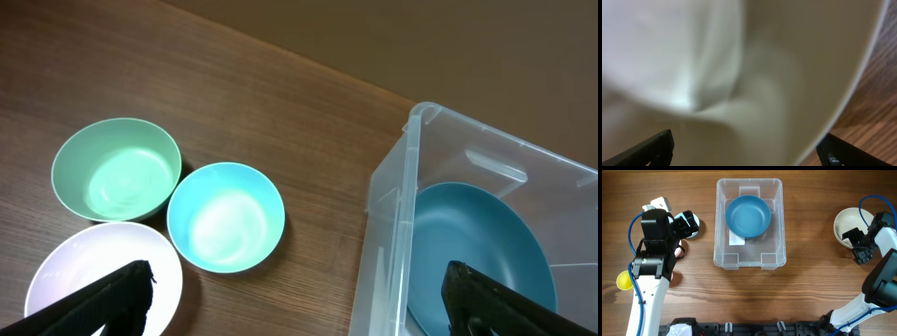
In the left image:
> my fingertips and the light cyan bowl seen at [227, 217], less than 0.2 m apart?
No.
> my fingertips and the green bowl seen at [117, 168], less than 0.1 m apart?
No.
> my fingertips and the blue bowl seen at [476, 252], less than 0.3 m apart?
No.
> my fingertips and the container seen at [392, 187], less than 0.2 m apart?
No.
